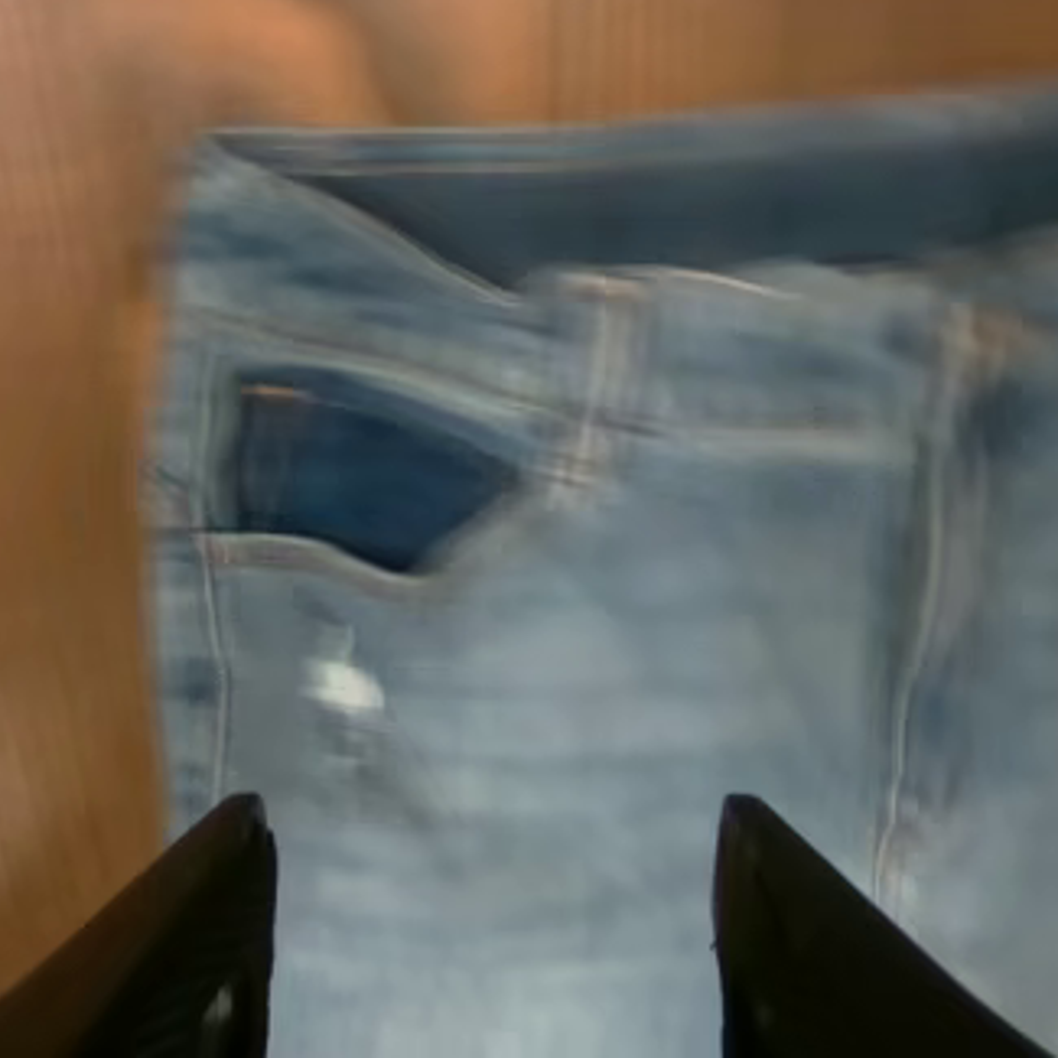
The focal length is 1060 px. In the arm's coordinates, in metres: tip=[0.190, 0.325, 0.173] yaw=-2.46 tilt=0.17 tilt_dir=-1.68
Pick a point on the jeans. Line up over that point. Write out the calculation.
Jeans: pixel (887, 460)
Going straight down, the gripper lands at: (411, 368)
Gap right in the image: about 0.133 m
Gap up in the image: about -0.029 m
Image right, in the arm's axes = (cos(yaw), sin(yaw)) = (cos(-2.46), sin(-2.46)) = (-0.777, -0.630)
Image up, in the arm's axes = (-sin(yaw), cos(yaw)) = (0.630, -0.777)
Move = gap right * image right + gap up * image up = 0.133 * (-0.777, -0.630) + (-0.029) * (0.630, -0.777) = (-0.122, -0.061) m
Target = tip + move = (0.190, 0.325) + (-0.122, -0.061) = (0.068, 0.264) m
Distance to move = sqrt((-0.122)^2 + (-0.061)^2) = 0.136 m
Lined up already (within 0.02 m)? 0.136 >= 0.02, so no
